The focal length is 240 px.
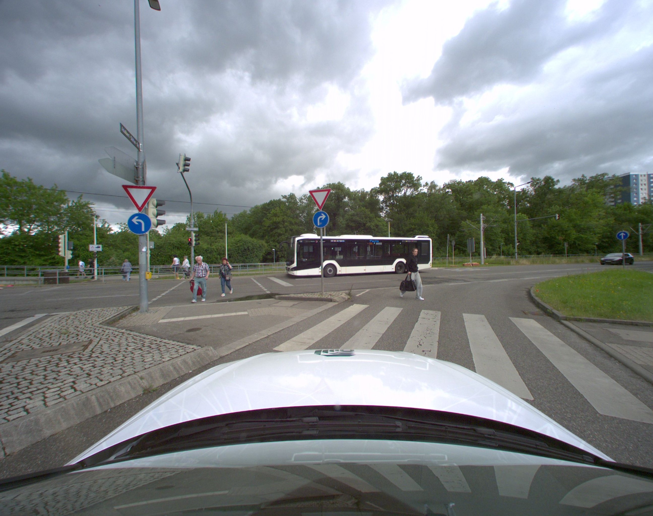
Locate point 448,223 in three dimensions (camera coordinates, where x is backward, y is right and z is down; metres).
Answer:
(-66.47, 31.90, -8.84)

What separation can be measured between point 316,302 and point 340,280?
6.82 metres

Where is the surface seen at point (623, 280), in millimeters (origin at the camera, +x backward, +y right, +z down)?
(-10677, 12769, 1013)

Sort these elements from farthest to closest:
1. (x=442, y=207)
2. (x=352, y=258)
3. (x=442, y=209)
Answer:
(x=442, y=209) → (x=442, y=207) → (x=352, y=258)

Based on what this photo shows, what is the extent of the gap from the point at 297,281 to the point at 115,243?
31.0 m

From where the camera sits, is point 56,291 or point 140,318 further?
point 56,291

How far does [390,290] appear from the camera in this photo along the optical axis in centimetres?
1033

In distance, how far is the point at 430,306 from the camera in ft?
23.6

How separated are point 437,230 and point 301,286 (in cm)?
6121

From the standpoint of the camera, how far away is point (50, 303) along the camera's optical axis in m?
8.66

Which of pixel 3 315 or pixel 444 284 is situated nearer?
pixel 3 315

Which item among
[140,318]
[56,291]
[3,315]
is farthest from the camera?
[56,291]

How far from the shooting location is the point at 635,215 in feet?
247

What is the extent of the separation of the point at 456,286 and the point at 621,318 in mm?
6271

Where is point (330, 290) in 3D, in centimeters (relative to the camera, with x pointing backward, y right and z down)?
(-1077, -4, 146)

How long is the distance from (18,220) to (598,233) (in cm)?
10210

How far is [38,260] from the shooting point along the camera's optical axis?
25.8 m

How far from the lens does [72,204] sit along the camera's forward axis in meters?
31.5

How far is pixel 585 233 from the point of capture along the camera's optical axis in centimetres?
5995

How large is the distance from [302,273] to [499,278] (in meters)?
12.2

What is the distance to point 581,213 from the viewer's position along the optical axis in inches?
2407

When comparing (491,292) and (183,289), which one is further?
(183,289)

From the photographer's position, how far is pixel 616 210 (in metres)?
71.7
